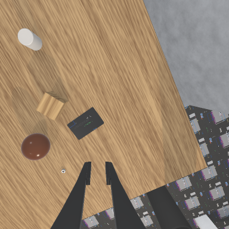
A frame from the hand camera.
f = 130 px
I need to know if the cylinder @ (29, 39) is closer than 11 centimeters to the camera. nope
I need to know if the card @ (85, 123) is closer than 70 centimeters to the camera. yep
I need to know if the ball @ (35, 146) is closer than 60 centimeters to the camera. yep
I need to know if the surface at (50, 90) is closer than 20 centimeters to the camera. nope
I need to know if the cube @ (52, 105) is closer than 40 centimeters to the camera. yep
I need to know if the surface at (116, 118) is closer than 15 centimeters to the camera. nope
